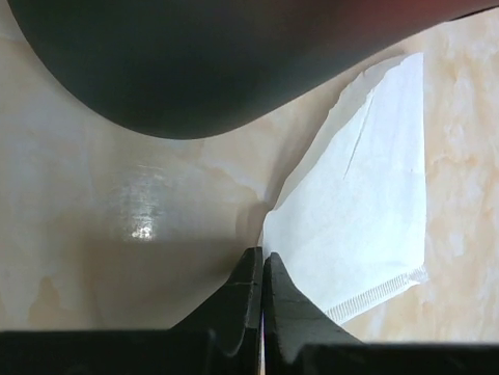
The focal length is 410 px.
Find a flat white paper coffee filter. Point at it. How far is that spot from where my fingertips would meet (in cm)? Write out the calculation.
Where the fingertips would meet: pixel (262, 260), depth: about 14.9 cm
Flat white paper coffee filter: pixel (362, 198), depth: about 18.5 cm
Ahead = object depth - fingertip depth = 18.5 - 14.9 = 3.6 cm
Right of the fingertips: about 4.6 cm
Down from the fingertips: about -2.3 cm
Distance = sqrt(ahead^2 + right^2 + down^2) = sqrt(3.6^2 + 4.6^2 + (-2.3)^2) = 6.3 cm
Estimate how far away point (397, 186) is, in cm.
19.9
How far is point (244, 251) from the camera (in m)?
0.151
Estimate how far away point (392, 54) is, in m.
0.195
